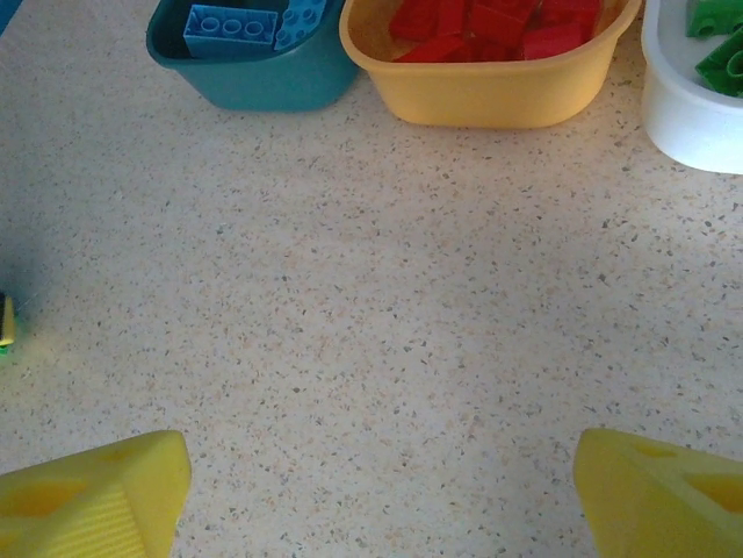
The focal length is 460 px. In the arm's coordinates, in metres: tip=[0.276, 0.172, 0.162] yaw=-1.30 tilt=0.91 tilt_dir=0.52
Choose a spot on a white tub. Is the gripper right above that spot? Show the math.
White tub: pixel (692, 122)
Where the gripper would land: (470, 470)
Offset right in the image ≈ 0.120 m
Offset up in the image ≈ 0.143 m
Image right, in the arm's axes = (cos(yaw), sin(yaw)) = (cos(-1.30), sin(-1.30)) = (0.267, -0.964)
Image up, in the arm's axes = (-sin(yaw), cos(yaw)) = (0.964, 0.267)
Move = offset right · image right + offset up · image up = 0.120 · (0.267, -0.964) + 0.143 · (0.964, 0.267) = (0.170, -0.077) m
Target = tip + move = (0.276, 0.172) + (0.170, -0.077) = (0.446, 0.095) m
Distance to move = √(0.170² + (-0.077)²) = 0.187 m
Lined up (within 0.02 m)? 0.187 ≥ 0.02, so no
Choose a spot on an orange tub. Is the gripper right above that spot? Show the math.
Orange tub: pixel (535, 93)
Where the gripper would land: (470, 470)
Offset right in the image ≈ 0.057 m
Offset up in the image ≈ 0.183 m
Image right, in the arm's axes = (cos(yaw), sin(yaw)) = (cos(-1.30), sin(-1.30)) = (0.267, -0.964)
Image up, in the arm's axes = (-sin(yaw), cos(yaw)) = (0.964, 0.267)
Move = offset right · image right + offset up · image up = 0.057 · (0.267, -0.964) + 0.183 · (0.964, 0.267) = (0.192, -0.006) m
Target = tip + move = (0.276, 0.172) + (0.192, -0.006) = (0.468, 0.166) m
Distance to move = √(0.192² + (-0.006)²) = 0.192 m
Lined up (within 0.02 m)? 0.192 ≥ 0.02, so no
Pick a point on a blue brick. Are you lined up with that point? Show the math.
Blue brick: pixel (217, 31)
Where the gripper would land: (470, 470)
Offset right in the image ≈ -0.146 m
Offset up in the image ≈ 0.292 m
Image right, in the arm's axes = (cos(yaw), sin(yaw)) = (cos(-1.30), sin(-1.30)) = (0.267, -0.964)
Image up, in the arm's axes = (-sin(yaw), cos(yaw)) = (0.964, 0.267)
Move = offset right · image right + offset up · image up = -0.146 · (0.267, -0.964) + 0.292 · (0.964, 0.267) = (0.243, 0.219) m
Target = tip + move = (0.276, 0.172) + (0.243, 0.219) = (0.519, 0.391) m
Distance to move = √(0.243² + 0.219²) = 0.327 m
Lined up (within 0.02 m)? 0.327 ≥ 0.02, so no
